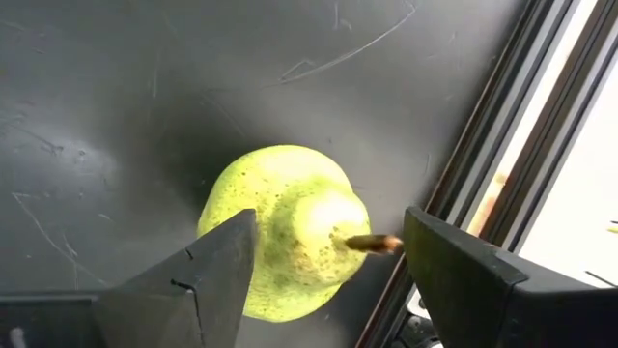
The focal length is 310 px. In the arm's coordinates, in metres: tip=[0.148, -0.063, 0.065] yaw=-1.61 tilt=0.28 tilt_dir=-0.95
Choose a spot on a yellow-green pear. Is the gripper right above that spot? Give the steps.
Yellow-green pear: at (289, 227)
Going straight down, the gripper lands at: (336, 225)
Gap right in the picture ~ -0.017 m
Gap up in the picture ~ 0.003 m
Picture right, in the arm's axes = (cos(yaw), sin(yaw)) = (cos(-1.61), sin(-1.61)) = (-0.039, -0.999)
Picture up, in the arm's axes = (-sin(yaw), cos(yaw)) = (0.999, -0.039)
Move = gap right * picture right + gap up * picture up = -0.017 * (-0.039, -0.999) + 0.003 * (0.999, -0.039) = (0.004, 0.017) m
Goal = tip + move = (0.148, -0.063) + (0.004, 0.017) = (0.152, -0.046) m
Length of the move = sqrt(0.004**2 + 0.017**2) = 0.017 m
Lined up (within 0.02 m)? 0.017 < 0.02, so yes
